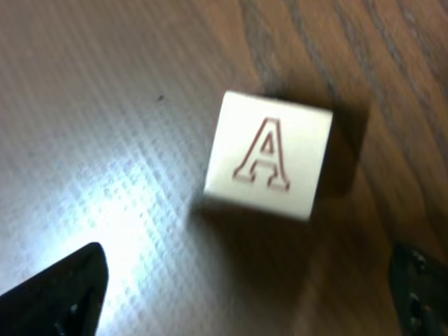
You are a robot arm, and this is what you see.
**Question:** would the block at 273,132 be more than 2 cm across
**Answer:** Yes.

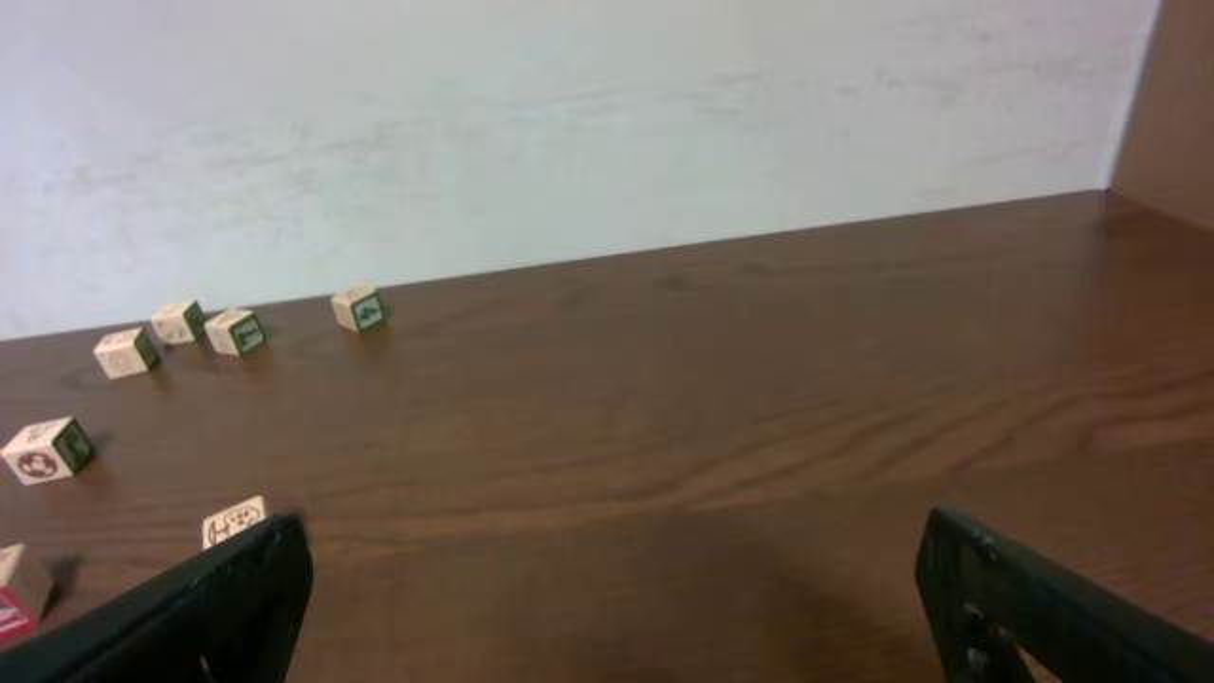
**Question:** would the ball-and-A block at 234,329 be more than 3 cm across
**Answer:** Yes.

